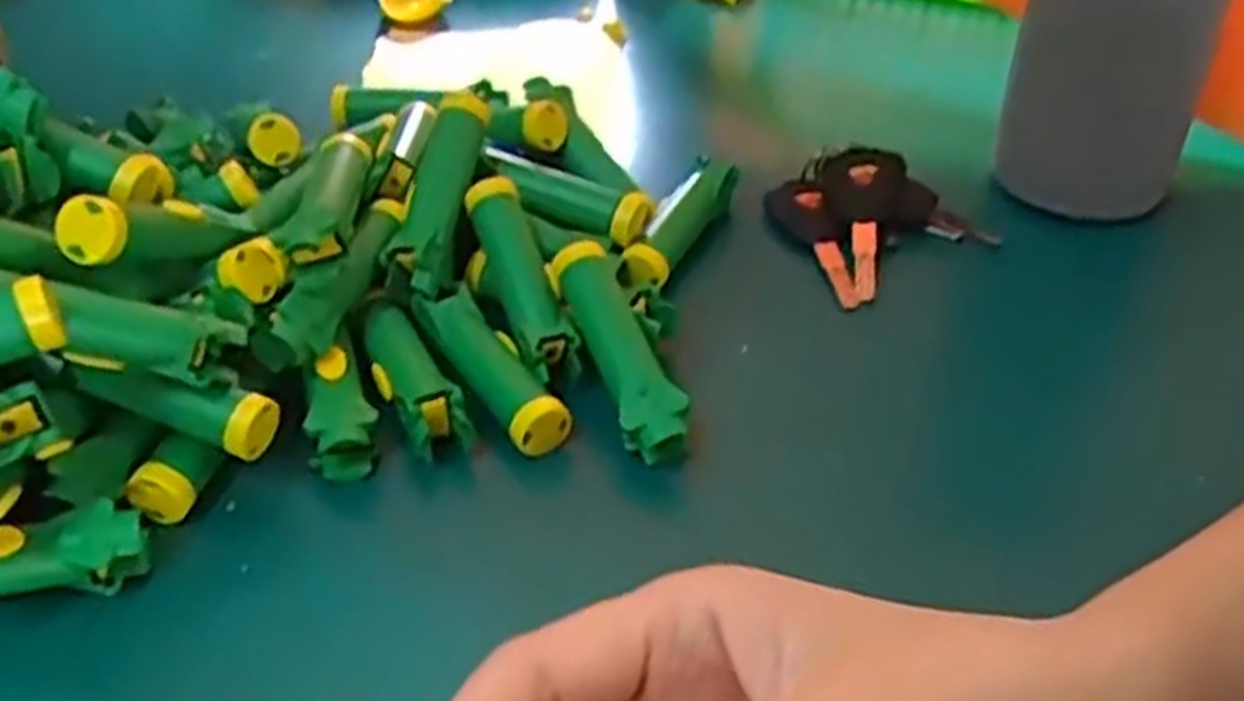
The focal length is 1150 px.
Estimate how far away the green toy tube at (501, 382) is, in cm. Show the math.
Edge pixels: (415, 294), (544, 455)
True span: about 7.0 cm
Span in pixels = sqrt((544 - 415)^2 + (455 - 294)^2) = 206 px
Depth = focal length * true span / span in pixels = 1150 * 7.0 / 206 = 39.1 cm
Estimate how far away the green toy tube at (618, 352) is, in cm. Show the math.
Edge pixels: (573, 241), (672, 457)
True span: about 7.8 cm
Span in pixels = sqrt((672 - 573)^2 + (457 - 241)^2) = 238 px
Depth = focal length * true span / span in pixels = 1150 * 7.8 / 238 = 37.7 cm
